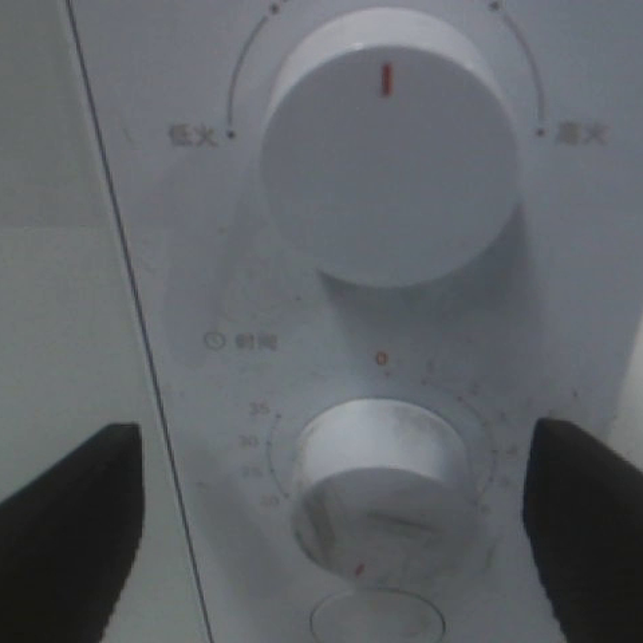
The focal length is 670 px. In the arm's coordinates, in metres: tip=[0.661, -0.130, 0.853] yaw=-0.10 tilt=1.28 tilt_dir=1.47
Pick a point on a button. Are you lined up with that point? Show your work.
Button: pixel (378, 623)
Where the gripper would land if lowered straight down: (334, 505)
Offset right in the picture ≈ 0.014 m
Offset up in the picture ≈ 0.013 m, ignoring height (the point only appears below the landing spot because of the viewpoint)
Picture right, in the arm's axes = (cos(yaw), sin(yaw)) = (cos(-0.10), sin(-0.10)) = (0.995, -0.100)
Picture up, in the arm's axes = (-sin(yaw), cos(yaw)) = (0.100, 0.995)
Move = offset right · picture right + offset up · picture up = 0.014 · (0.995, -0.100) + 0.013 · (0.100, 0.995) = (0.015, 0.012) m
New position = tip + move = (0.661, -0.130) + (0.015, 0.012) = (0.676, -0.118) m
Distance to move = √(0.015² + 0.012²) = 0.019 m
Lined up (within 0.02 m)? 0.019 < 0.02, so yes
